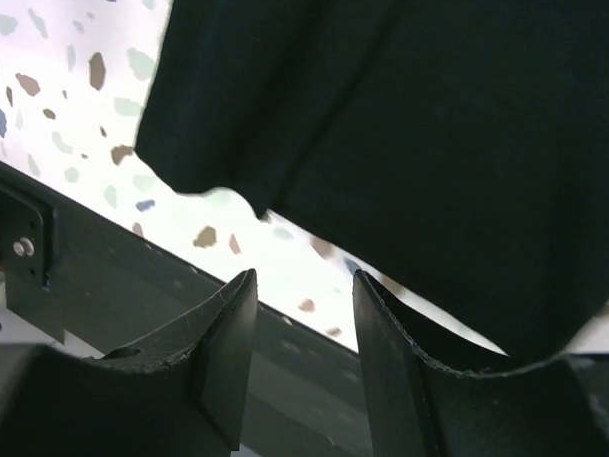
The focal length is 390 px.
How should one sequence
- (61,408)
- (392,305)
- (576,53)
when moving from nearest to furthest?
(61,408) < (392,305) < (576,53)

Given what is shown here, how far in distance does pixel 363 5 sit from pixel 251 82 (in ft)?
0.179

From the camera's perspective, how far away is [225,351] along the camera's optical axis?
0.093 m

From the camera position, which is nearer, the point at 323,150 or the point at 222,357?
the point at 222,357

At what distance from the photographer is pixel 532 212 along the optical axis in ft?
0.509

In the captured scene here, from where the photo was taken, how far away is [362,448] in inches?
9.00

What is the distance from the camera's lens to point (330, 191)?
0.188m

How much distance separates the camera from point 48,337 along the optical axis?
0.320m

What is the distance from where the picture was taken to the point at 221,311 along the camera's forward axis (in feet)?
0.338

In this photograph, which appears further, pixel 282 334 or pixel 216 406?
pixel 282 334

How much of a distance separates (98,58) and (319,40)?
0.136 meters

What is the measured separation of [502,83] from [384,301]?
0.097 metres

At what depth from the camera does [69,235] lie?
0.277 m

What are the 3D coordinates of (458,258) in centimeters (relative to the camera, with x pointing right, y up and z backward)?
(6.8, -1.3, -17.4)

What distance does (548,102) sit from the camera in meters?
0.142

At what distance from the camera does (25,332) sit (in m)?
0.326

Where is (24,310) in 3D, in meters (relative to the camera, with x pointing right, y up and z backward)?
(-0.232, -0.068, -0.323)

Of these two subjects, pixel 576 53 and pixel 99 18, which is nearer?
pixel 576 53

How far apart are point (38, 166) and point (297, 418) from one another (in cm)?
24.2

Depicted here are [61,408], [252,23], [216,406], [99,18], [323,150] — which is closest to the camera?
[61,408]

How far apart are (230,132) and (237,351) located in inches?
4.03

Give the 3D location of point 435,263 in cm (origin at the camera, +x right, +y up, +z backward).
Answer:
(6.0, -1.6, -17.9)

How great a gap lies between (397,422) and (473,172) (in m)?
0.113
